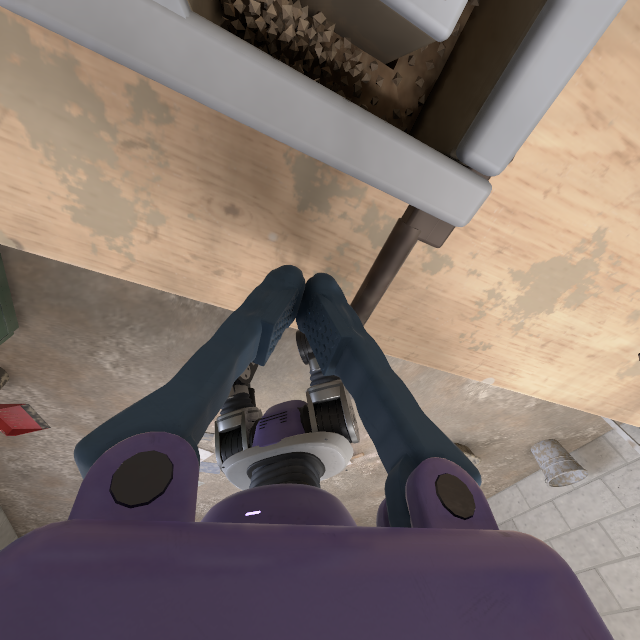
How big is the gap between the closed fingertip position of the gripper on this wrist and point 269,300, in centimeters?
3.3

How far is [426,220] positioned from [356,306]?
4.8 cm

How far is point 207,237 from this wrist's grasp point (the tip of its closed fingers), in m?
0.098

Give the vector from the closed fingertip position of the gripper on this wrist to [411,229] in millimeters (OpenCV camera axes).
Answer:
(46, -24, -23)

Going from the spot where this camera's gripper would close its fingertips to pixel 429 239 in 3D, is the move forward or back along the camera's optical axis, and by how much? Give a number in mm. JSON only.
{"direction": "back", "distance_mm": 19}

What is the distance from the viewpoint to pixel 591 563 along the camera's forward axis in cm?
210.5

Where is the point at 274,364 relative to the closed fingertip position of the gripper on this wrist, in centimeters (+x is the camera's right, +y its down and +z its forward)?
(-23.7, 25.4, 138.4)

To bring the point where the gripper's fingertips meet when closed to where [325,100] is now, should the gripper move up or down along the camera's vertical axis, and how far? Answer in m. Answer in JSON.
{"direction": "up", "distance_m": 0.040}

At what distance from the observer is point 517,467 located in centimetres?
252.3

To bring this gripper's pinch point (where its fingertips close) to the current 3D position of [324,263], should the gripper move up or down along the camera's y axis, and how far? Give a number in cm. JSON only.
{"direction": "up", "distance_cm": 2.9}

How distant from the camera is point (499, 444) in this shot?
2.238 metres

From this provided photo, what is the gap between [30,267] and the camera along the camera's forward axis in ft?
3.609

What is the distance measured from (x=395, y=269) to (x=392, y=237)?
0.045ft

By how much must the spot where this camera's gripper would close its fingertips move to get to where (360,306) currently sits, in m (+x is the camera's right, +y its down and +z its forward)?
(0.029, 0.006, 0.000)

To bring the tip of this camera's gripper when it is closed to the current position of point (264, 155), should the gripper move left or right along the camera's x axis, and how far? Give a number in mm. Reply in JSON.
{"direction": "left", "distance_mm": 23}

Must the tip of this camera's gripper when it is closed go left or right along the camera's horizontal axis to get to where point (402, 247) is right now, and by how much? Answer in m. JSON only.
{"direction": "right", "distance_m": 0.044}

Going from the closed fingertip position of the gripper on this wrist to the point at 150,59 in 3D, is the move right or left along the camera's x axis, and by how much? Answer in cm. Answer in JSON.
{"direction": "left", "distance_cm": 2.7}

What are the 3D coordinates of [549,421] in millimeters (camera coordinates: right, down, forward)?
(1698, 751, 2073)

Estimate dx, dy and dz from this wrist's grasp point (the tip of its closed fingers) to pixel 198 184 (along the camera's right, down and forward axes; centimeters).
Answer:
(-6.5, -7.0, 3.6)
